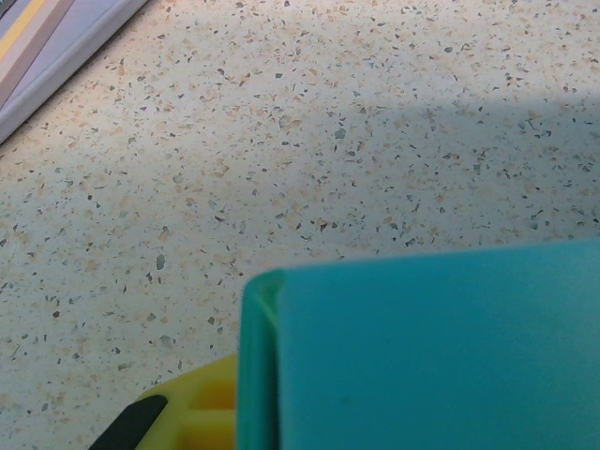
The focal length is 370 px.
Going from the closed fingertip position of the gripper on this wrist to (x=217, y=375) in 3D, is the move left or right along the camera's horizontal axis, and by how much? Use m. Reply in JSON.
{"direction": "left", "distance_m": 0.017}

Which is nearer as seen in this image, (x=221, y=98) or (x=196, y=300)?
(x=196, y=300)

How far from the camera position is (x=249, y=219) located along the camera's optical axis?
5.44 inches

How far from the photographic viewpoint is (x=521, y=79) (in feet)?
0.494

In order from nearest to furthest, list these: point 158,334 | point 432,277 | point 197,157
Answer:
point 432,277 < point 158,334 < point 197,157

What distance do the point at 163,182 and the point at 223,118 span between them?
36mm

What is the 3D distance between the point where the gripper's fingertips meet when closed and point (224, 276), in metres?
0.051

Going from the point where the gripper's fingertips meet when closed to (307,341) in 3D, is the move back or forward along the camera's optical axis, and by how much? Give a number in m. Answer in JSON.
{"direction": "back", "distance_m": 0.040}

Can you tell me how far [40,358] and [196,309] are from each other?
57mm

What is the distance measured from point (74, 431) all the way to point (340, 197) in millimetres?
121

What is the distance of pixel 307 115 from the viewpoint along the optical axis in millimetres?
151

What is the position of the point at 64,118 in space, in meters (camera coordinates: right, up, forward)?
(-0.102, 0.046, 0.156)

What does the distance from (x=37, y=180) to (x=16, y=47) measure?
6.3 centimetres

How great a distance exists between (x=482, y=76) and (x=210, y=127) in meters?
0.116

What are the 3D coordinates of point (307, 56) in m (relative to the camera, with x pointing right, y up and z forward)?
(0.004, 0.074, 0.160)

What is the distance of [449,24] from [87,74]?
164 mm

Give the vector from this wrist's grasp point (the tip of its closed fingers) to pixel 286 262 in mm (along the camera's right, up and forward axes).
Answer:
(-6, 20, 40)

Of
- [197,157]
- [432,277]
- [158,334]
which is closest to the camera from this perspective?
[432,277]

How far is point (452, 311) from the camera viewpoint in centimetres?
5.2

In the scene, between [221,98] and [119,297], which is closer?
[119,297]

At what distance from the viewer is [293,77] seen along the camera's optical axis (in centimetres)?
15.7

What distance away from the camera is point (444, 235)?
0.434 feet

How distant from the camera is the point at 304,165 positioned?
14.4cm

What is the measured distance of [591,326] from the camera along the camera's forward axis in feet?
0.167

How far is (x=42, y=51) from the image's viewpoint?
163 millimetres

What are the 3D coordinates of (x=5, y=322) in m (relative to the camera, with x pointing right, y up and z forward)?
(-0.107, -0.036, 0.131)
